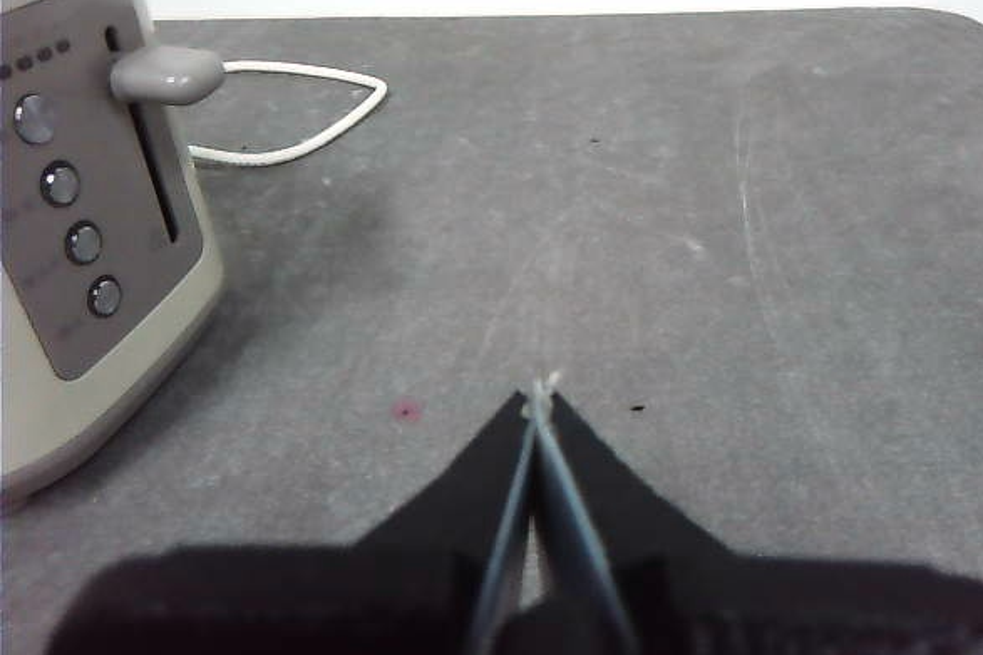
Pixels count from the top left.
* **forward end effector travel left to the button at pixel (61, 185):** 11 cm
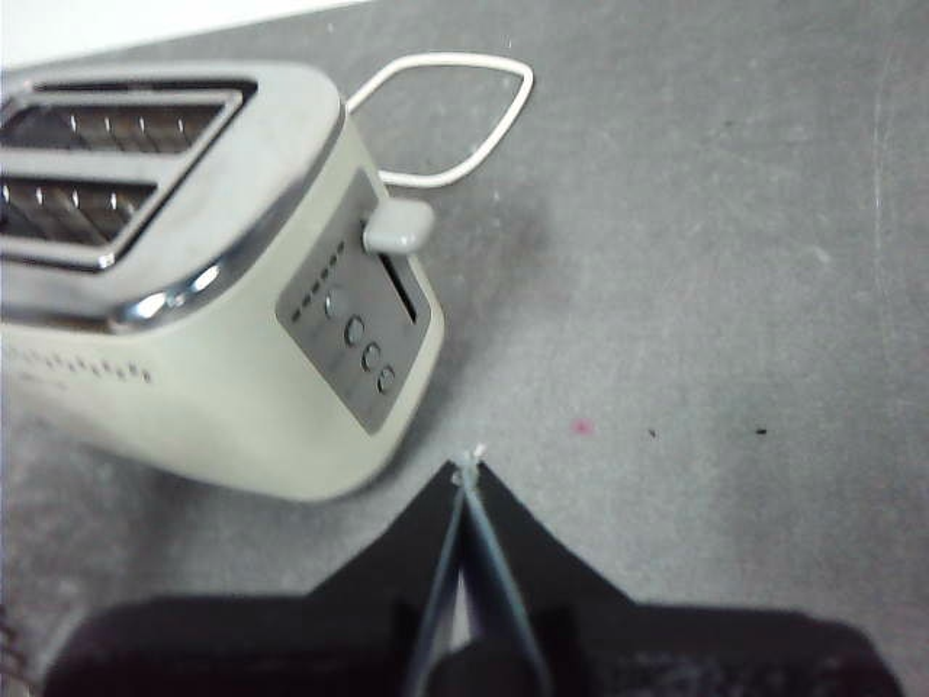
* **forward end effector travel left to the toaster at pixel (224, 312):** 11 cm
